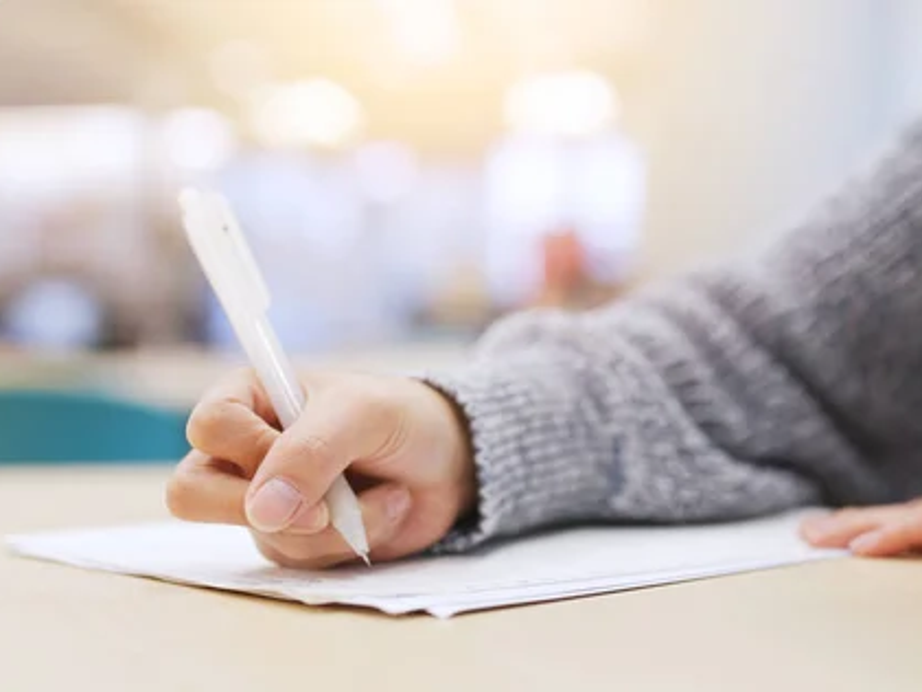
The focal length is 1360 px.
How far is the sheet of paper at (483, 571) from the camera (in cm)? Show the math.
Opposite edges: (21, 555), (800, 540)
True span ~ 27.3 cm
Apparent span = sqrt((800 - 21)**2 + (555 - 540)**2) = 779 px
Distance from the camera = focal length * true span / apparent span = 1360 * 27.3 / 779 = 47.7 cm
